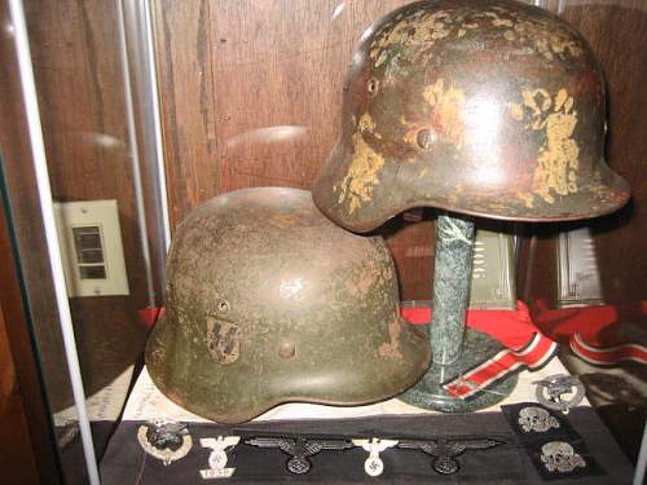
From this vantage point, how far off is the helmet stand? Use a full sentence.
In this image, the depth of the helmet stand is roughly 78.6 cm.

